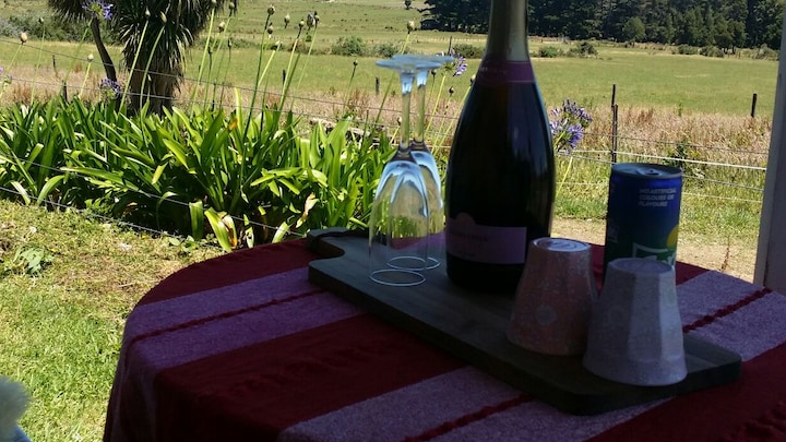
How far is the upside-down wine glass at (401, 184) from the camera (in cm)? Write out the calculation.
Edge pixels: (403, 55), (401, 287)
True span ~ 27.0 cm
Span in pixels = sqrt((403 - 401)**2 + (287 - 55)**2) = 232 px
Focal length ~ 930 px
Distance = focal length * true span / span in pixels = 930 * 27.0 / 232 = 108.2 cm
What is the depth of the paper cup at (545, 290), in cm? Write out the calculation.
Edge pixels: (566, 238), (541, 354)
True span ~ 10.6 cm
Span in pixels = sqrt((566 - 541)**2 + (354 - 238)**2) = 119 px
Distance = focal length * true span / span in pixels = 930 * 10.6 / 119 = 82.8 cm
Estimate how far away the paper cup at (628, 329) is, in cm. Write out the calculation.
Edge pixels: (635, 257), (635, 386)
True span ~ 10.7 cm
Span in pixels = 386 - 257 = 129 px
Distance = focal length * true span / span in pixels = 930 * 10.7 / 129 = 77.1 cm
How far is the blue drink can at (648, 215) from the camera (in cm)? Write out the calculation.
Edge pixels: (643, 163), (643, 258)
True span ~ 9.5 cm
Span in pixels = 258 - 163 = 95 px
Distance = focal length * true span / span in pixels = 930 * 9.5 / 95 = 93.0 cm
